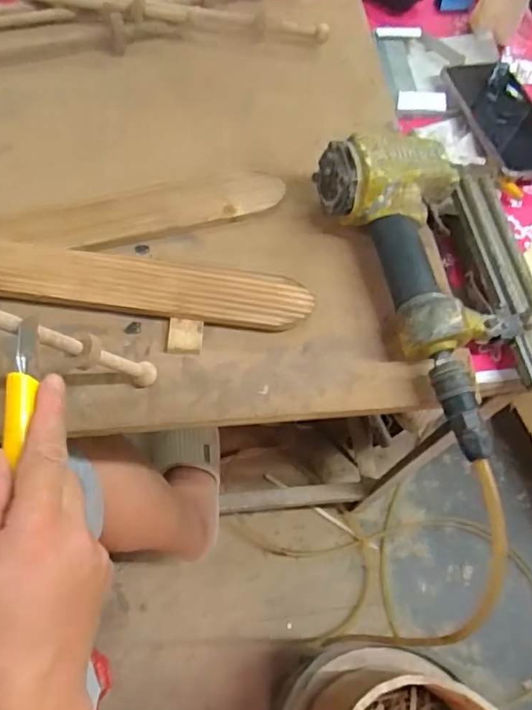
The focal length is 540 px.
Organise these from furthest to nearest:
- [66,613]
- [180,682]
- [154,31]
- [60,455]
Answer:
[180,682], [154,31], [60,455], [66,613]

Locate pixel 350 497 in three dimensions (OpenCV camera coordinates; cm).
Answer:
(13.2, 24.5, 91.2)

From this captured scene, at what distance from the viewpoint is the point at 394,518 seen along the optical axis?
103.0cm

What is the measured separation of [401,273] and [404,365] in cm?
7.4

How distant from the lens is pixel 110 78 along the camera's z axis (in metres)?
0.578

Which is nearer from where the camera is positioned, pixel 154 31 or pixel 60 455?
pixel 60 455

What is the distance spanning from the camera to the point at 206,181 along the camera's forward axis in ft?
1.683

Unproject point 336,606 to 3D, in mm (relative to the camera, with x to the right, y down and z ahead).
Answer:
(117, 455, 956)

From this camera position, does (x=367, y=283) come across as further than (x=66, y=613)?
Yes

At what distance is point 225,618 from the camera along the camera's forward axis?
916mm

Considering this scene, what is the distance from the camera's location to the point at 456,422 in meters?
0.419

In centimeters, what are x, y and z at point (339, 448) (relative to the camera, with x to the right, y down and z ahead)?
(12.6, 18.1, 101.2)

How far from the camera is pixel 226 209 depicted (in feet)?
1.645

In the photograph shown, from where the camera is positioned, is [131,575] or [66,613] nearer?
[66,613]

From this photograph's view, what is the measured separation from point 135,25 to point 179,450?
0.557 meters

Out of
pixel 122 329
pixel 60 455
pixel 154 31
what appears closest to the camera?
pixel 60 455

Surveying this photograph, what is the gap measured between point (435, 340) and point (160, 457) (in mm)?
517

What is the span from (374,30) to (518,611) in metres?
0.939

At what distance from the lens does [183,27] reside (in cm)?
59.8

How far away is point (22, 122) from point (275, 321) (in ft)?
1.108

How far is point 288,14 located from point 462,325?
16.77 inches

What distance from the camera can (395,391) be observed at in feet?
1.476

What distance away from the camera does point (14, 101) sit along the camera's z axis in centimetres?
54.5
